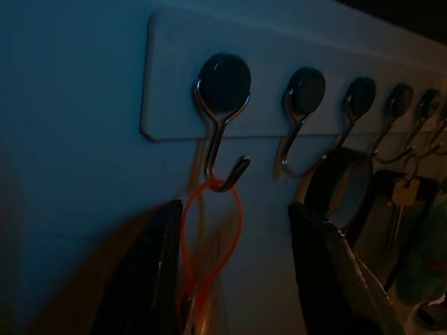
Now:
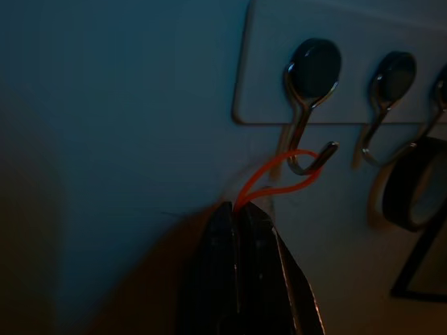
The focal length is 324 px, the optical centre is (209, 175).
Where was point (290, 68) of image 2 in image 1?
[198, 83]
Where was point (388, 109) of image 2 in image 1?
[302, 122]
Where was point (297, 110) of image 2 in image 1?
[210, 126]
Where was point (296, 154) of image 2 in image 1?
[213, 170]
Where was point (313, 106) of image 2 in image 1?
[227, 121]
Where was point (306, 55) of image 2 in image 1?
[214, 69]
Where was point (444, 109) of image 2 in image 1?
[354, 122]
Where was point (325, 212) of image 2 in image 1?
[250, 223]
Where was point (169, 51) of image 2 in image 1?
[62, 66]
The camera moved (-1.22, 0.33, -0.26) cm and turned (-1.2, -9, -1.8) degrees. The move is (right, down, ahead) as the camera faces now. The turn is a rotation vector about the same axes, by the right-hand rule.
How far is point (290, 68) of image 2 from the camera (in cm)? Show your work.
Same point in image 1: (198, 83)
Lens distortion: small
With the camera's turn undone = (198, 83) rotated by (1.2, 9, 1.8) degrees = (252, 75)
Parallax in x = 252 - 290 = -38 px
Pixels from centre = 252 - 209 = 43 px
Depth = (focal length · move right - pixels from centre · move ahead) / parallax = (324 · (-1.22) - 43 · (-0.26)) / (-38) = (-395.28 - (-11.18)) / (-38) = -384.1 / (-38) = 10.1 cm
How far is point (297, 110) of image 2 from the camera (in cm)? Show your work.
Same point in image 1: (210, 126)
Lens distortion: small
With the camera's turn undone = (210, 126) rotated by (1.2, 9, 1.8) degrees = (263, 119)
Parallax in x = 263 - 297 = -34 px
Pixels from centre = 263 - 209 = 54 px
Depth = (focal length · move right - pixels from centre · move ahead) / parallax = (324 · (-1.22) - 54 · (-0.26)) / (-34) = (-395.28 - (-14.04)) / (-34) = -381.24 / (-34) = 11.2 cm
